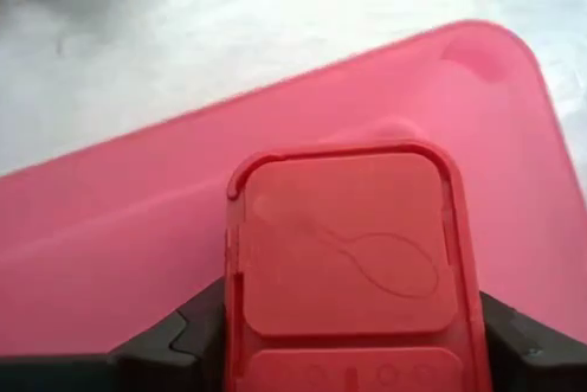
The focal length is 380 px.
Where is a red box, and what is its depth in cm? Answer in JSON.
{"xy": [347, 256], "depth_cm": 7.5}
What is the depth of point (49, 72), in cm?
17.9
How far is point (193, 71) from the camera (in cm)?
18.0
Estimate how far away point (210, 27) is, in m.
0.18
